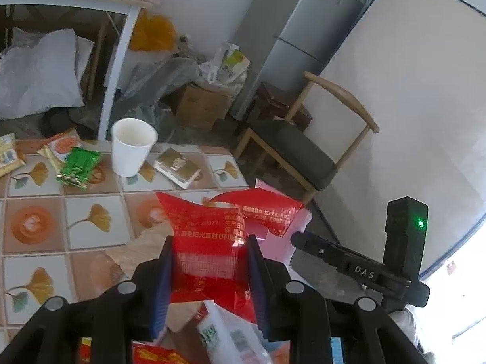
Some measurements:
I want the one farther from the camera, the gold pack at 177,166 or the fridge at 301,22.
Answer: the fridge
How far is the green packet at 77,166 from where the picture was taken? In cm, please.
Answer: about 33.7 centimeters
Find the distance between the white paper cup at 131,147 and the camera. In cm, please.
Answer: about 35.0 centimeters
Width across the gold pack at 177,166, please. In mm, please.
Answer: about 53 millimeters
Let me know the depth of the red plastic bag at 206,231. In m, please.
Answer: about 0.108 meters
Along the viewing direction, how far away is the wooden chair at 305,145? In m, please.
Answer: about 1.058 meters
